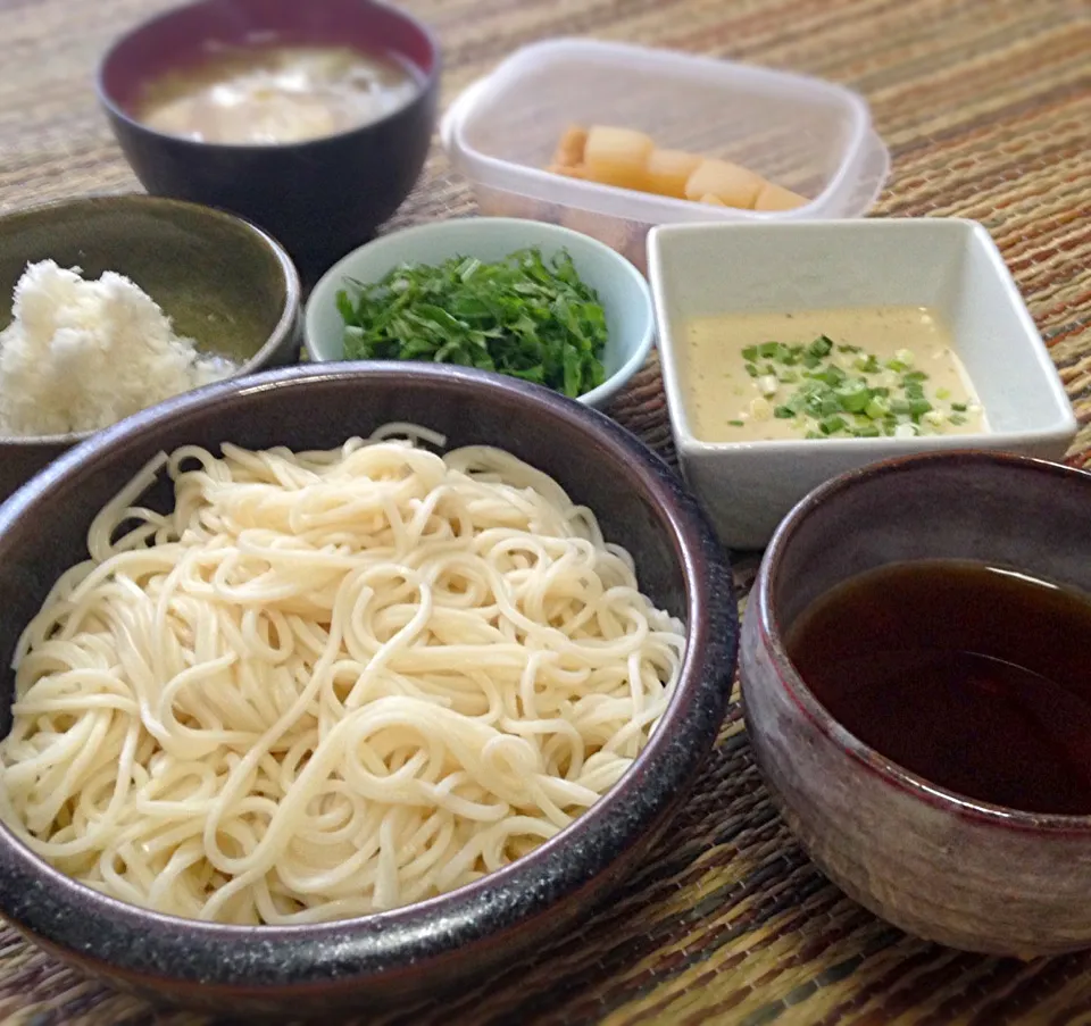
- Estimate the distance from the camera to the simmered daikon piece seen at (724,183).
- I'd estimate 55.4 centimeters.
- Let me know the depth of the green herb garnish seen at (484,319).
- It's 49.1 centimeters away.
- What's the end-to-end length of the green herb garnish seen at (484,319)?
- around 7.9 centimeters
